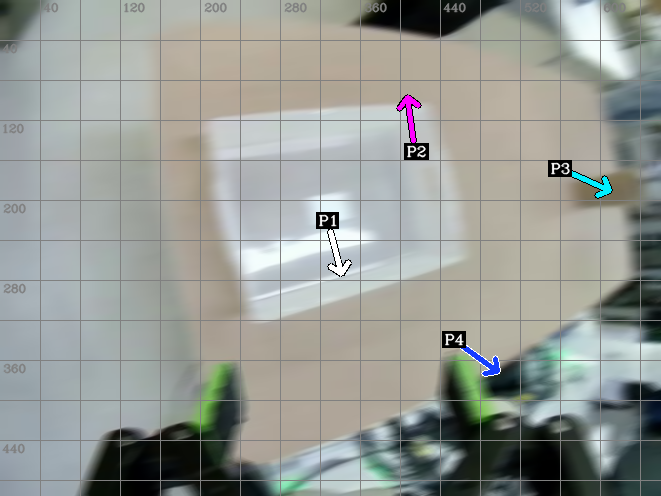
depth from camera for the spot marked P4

76.1 cm

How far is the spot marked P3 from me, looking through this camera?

65.3 cm

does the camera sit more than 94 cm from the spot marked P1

No

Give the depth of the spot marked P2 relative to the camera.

53.6 cm

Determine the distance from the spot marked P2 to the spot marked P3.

52.0 cm

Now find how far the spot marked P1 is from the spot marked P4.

51.8 cm

